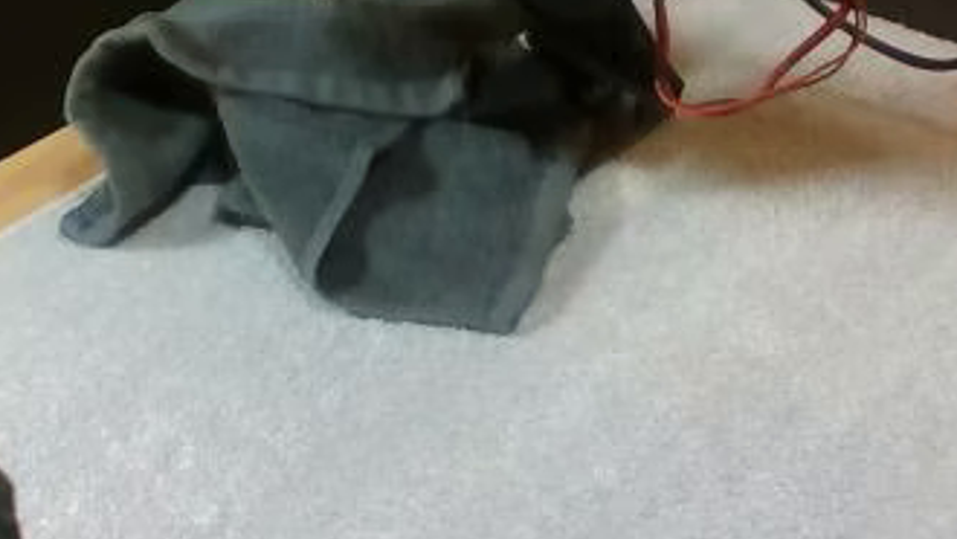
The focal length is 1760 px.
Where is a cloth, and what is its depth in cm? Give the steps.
Location: (381, 126)
Edges: (69, 102), (578, 164)
Apparent size = √((578 − 69)² + (164 − 102)²) = 513 px
Real size ≈ 21.2 cm
Depth = focal length × real size ÷ apparent size = 1760 × 21.2 ÷ 513 = 72.7 cm
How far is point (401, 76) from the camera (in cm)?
74.7
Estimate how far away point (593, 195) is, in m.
0.73
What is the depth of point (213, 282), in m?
0.71
